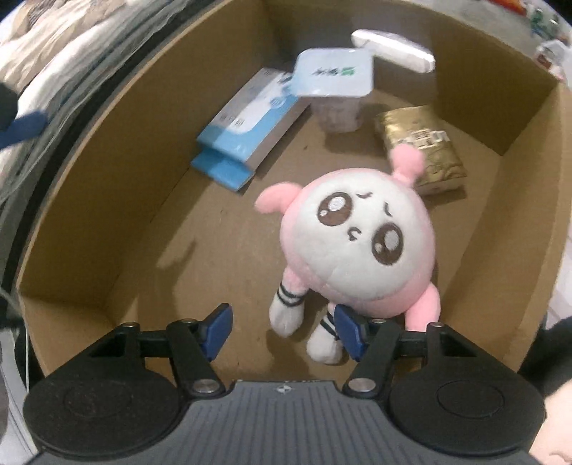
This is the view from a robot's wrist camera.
Distance of the spot at pixel (x=488, y=171) from camera < 290mm? True or false?

True

Give me the range from the camera to the spot at pixel (x=144, y=290). Tell me briefly.

The spot at pixel (x=144, y=290) sits 223mm from the camera.

If I'm looking through this camera, how far away is the spot at pixel (x=221, y=317)? Tell me briefly.

The spot at pixel (x=221, y=317) is at a depth of 110mm.

Identify whichever of the spot at pixel (x=324, y=354) and the spot at pixel (x=249, y=348) lies farther from the camera. Use a full sentence.

In this photo, of the spot at pixel (x=324, y=354) and the spot at pixel (x=249, y=348), the more distant one is the spot at pixel (x=249, y=348).

Guess how far the spot at pixel (x=259, y=98) is from the lens. Use a full sentence.

The distance between the lens and the spot at pixel (x=259, y=98) is 223mm.

Is the spot at pixel (x=118, y=224) out past 480mm from the camera? True or false?

False

